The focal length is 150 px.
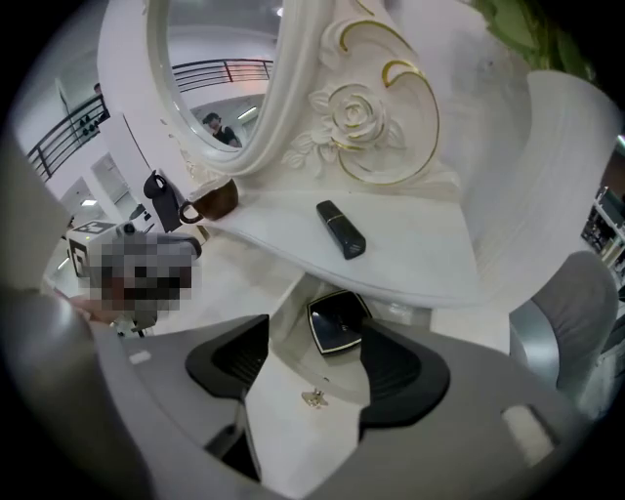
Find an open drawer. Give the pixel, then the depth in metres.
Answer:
(294,366), 0.136 metres

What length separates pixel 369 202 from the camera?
6.92 inches

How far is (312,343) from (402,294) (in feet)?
0.38

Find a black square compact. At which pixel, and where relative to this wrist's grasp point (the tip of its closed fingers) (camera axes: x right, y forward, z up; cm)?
(337, 322), offset (3.0, 3.5, -2.6)

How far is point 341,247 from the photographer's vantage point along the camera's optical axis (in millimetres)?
124

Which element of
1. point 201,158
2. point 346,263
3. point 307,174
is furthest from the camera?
point 201,158

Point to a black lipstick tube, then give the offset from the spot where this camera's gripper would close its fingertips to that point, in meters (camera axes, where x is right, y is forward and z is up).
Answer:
[341,229], offset (0.030, 0.019, 0.068)

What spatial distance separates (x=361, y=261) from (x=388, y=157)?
0.391ft

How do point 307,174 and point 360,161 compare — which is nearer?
point 360,161

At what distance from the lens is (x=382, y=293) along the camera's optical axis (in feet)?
0.33

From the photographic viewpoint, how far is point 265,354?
3.17 inches

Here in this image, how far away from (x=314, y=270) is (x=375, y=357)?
83 millimetres

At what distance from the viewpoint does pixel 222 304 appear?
237mm

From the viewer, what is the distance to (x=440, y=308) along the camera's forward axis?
85mm

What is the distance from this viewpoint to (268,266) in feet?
0.90

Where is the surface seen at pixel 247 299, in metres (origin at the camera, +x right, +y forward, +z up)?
(-0.115, 0.232, -0.091)

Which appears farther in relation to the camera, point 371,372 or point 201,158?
point 201,158

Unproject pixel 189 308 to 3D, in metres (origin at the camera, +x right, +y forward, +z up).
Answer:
(-0.267, 0.246, -0.132)

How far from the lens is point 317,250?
144 millimetres

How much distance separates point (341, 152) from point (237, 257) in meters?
0.30
